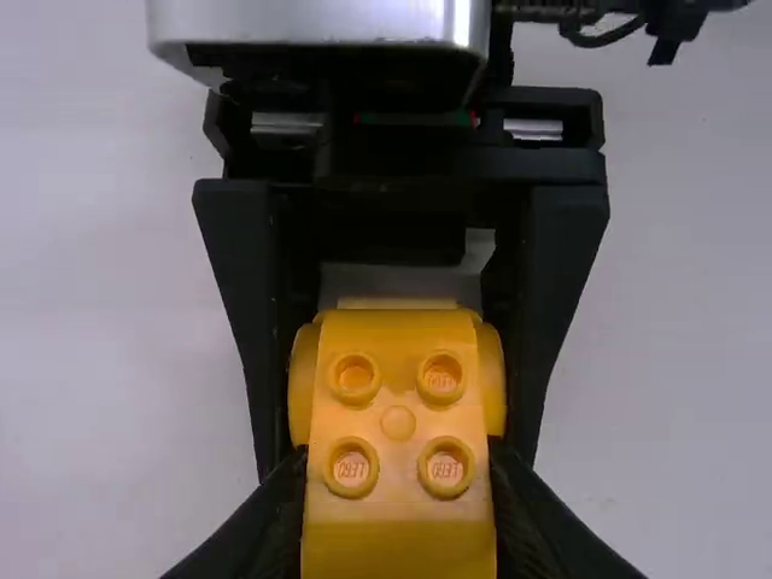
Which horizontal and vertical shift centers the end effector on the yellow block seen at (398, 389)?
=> That's 0.0 cm to the left and 1.7 cm up.
